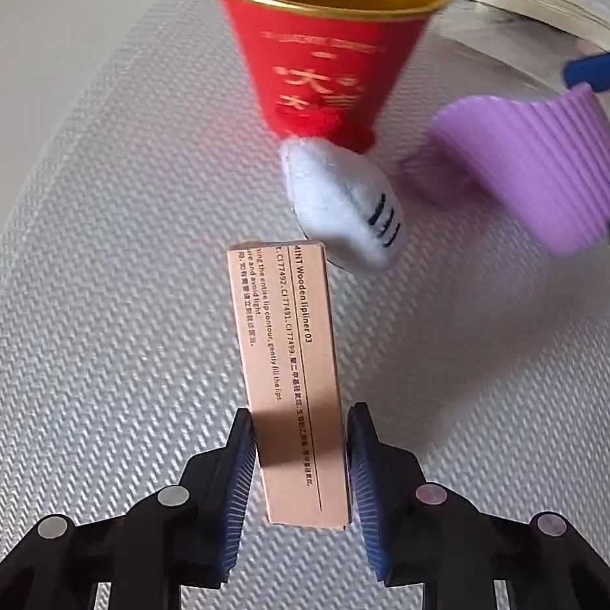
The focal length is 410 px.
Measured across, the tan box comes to 1.0 in.
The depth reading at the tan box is 4.3 in.
